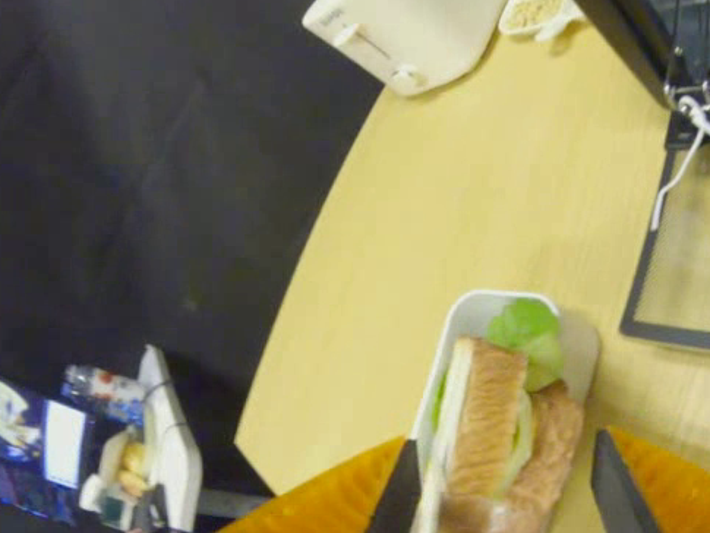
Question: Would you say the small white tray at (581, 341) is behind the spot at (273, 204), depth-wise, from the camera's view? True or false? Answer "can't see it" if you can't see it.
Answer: False

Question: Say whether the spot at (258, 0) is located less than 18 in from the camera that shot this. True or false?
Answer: False

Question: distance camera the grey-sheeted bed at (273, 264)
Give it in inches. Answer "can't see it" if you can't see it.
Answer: can't see it

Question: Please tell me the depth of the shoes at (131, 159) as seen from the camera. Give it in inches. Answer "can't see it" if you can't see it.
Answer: can't see it

